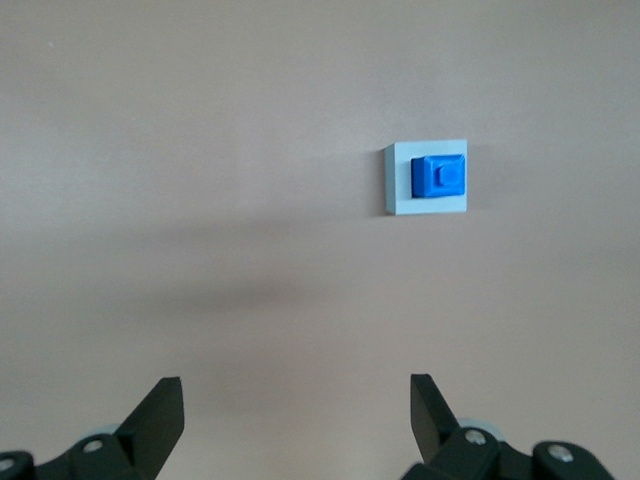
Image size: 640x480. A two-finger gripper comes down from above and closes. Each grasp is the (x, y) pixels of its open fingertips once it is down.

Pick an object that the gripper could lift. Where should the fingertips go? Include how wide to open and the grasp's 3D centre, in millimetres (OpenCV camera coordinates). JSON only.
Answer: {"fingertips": [[448, 213], [454, 137]], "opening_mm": 88, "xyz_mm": [148, -75, 447]}

